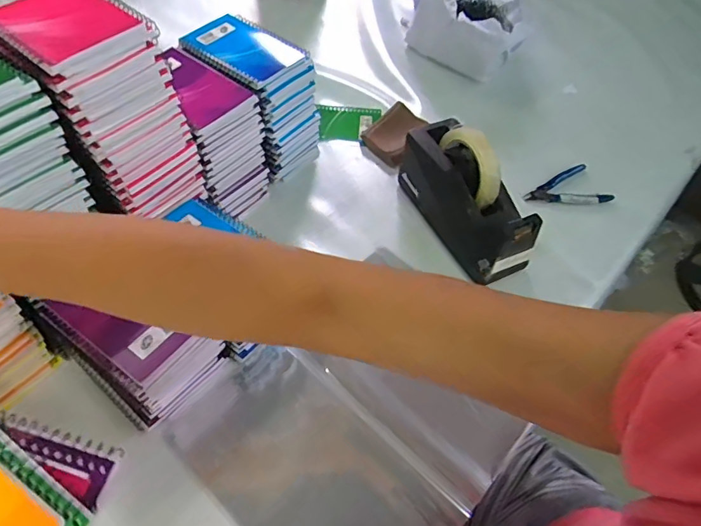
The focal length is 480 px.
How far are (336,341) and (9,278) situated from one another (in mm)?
178

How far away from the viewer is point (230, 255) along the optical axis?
282 millimetres

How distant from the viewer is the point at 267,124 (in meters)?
0.576

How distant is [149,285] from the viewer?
277mm

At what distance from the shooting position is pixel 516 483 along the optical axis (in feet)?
1.941

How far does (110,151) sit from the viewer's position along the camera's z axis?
0.408 metres

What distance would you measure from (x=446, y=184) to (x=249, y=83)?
25.5 cm

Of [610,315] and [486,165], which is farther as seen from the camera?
[486,165]

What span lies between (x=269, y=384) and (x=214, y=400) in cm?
5.9

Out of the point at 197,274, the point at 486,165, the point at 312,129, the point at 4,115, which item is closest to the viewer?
the point at 197,274

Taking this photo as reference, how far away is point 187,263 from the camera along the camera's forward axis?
0.280 m

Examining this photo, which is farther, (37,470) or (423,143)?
(423,143)

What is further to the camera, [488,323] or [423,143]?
[423,143]

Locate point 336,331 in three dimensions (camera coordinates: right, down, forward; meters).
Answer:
(-0.008, 0.041, 0.286)

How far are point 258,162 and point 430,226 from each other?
238 millimetres

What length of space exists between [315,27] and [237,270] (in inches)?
33.73

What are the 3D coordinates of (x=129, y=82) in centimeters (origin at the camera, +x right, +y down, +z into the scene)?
(-18.1, -14.8, 39.0)

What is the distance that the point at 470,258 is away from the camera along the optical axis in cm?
57.3

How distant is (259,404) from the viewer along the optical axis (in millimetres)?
495

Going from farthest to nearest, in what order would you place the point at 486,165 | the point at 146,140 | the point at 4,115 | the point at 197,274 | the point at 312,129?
the point at 312,129
the point at 486,165
the point at 146,140
the point at 4,115
the point at 197,274

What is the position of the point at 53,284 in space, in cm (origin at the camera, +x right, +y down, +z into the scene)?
(-16.0, 1.2, 25.6)

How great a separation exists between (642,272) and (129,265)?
5.338ft

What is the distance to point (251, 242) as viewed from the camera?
0.281 m
